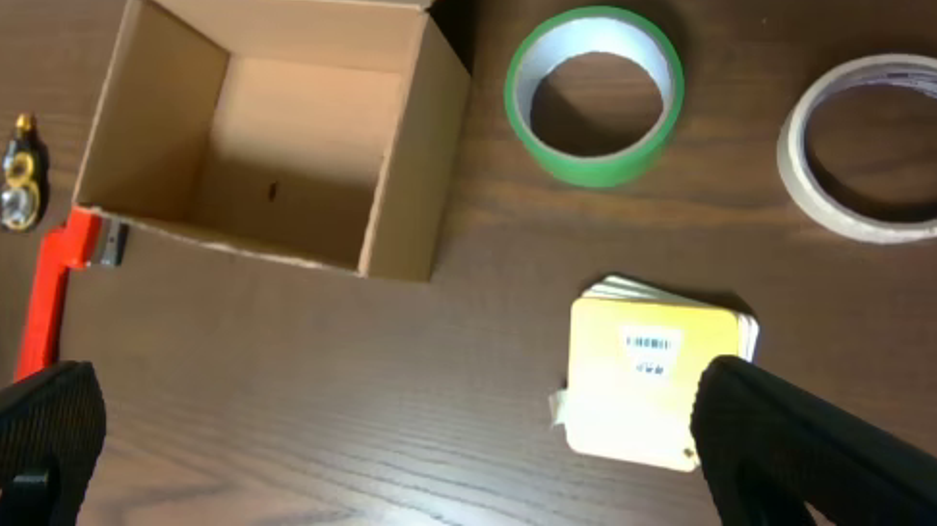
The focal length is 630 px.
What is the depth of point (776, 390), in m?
0.08
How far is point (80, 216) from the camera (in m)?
0.43
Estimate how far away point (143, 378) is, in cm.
43.7
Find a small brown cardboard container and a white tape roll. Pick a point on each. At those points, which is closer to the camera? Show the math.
Small brown cardboard container: at (286, 93), depth ≈ 43.9 cm
White tape roll: at (924, 74), depth ≈ 29.7 cm
Comparison: 29.7 < 43.9
Closer to the camera: white tape roll
